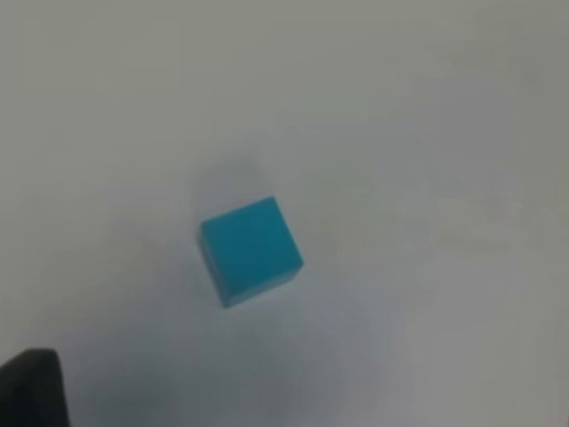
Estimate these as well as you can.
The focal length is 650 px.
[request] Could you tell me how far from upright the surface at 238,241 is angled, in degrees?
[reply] 89°
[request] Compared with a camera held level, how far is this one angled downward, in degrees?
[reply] 67°
